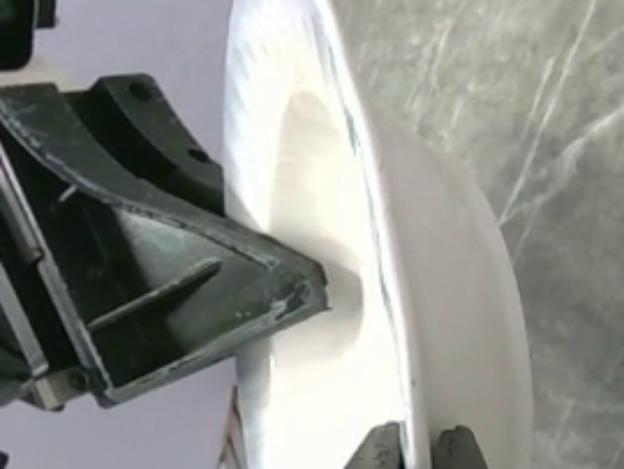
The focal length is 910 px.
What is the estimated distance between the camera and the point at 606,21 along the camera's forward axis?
1.026 feet

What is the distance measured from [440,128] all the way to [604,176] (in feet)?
0.50

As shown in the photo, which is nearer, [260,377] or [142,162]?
[260,377]

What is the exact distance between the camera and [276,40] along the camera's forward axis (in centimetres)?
22.2

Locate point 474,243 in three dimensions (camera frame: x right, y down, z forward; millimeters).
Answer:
(28, 2, 155)

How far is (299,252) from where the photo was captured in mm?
255

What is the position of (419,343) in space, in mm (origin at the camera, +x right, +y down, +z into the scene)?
(15, 15, 126)

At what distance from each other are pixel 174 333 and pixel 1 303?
0.06m

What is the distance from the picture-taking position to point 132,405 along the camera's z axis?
0.78m

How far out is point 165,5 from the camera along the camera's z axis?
0.69 meters

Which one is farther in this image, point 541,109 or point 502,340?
point 541,109

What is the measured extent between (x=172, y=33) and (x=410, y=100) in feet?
0.87

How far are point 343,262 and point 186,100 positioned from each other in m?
0.48

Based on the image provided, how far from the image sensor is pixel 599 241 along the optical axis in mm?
296

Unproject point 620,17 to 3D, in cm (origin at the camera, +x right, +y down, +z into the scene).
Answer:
(10.4, -7.4, 30.5)

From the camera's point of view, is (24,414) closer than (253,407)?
No

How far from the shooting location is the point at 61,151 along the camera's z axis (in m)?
0.28

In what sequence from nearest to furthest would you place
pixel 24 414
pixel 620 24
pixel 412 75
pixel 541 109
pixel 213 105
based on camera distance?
1. pixel 620 24
2. pixel 541 109
3. pixel 412 75
4. pixel 213 105
5. pixel 24 414

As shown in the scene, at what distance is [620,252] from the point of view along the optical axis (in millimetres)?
283

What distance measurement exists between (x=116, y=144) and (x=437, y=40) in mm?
209

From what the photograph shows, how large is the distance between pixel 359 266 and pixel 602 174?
10.8 centimetres

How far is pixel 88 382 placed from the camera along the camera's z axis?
288 mm

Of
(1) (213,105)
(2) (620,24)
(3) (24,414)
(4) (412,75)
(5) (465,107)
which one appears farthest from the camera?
(3) (24,414)
